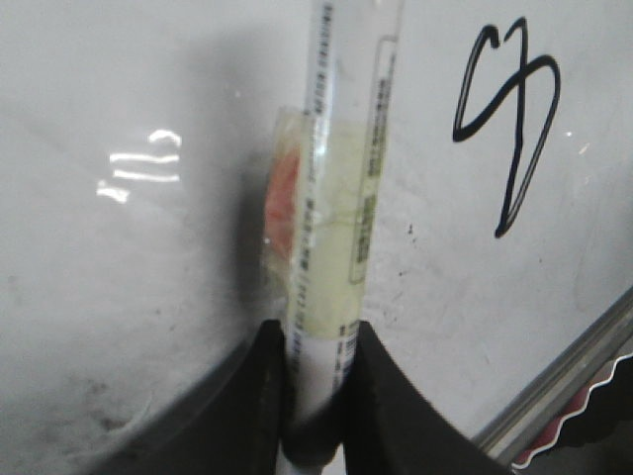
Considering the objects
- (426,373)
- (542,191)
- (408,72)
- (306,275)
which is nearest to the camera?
(306,275)

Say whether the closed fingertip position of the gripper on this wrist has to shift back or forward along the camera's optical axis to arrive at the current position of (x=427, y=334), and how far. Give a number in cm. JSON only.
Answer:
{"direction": "forward", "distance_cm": 4.8}

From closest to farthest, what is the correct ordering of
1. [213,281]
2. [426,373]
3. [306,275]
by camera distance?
[306,275] → [213,281] → [426,373]

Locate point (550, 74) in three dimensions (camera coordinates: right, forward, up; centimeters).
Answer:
(8.6, 18.3, 5.3)

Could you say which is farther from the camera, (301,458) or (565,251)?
(565,251)

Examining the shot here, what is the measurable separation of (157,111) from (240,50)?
0.96 inches

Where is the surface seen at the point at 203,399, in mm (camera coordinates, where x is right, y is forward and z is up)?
(-28, 122, -45)

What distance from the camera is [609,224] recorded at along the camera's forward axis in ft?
0.737

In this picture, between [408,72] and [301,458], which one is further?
[408,72]

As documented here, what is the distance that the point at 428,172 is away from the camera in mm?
154

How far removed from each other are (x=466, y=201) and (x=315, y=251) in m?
0.093

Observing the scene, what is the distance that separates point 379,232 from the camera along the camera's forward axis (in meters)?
0.146

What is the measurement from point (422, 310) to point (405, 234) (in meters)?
0.028

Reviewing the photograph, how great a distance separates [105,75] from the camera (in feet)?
0.325

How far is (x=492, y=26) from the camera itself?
0.160 metres

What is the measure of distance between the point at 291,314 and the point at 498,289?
11.3 cm

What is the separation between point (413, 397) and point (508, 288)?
120 millimetres

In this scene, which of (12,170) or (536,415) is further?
(536,415)

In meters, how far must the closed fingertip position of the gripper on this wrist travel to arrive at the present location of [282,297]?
0.019

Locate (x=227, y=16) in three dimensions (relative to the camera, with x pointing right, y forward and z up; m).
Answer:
(-0.020, 0.111, 0.045)

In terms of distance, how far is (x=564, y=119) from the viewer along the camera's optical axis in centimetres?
19.2

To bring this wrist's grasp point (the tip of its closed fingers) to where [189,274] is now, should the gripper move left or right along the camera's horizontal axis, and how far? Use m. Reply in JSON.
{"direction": "left", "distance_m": 0.030}

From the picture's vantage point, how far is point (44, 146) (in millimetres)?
95

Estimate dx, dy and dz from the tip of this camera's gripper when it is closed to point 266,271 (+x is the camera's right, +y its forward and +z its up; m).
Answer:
(-0.012, 0.006, 0.019)

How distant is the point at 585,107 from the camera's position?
0.652 ft

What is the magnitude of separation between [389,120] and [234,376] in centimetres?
8.7

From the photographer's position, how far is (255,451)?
0.065m
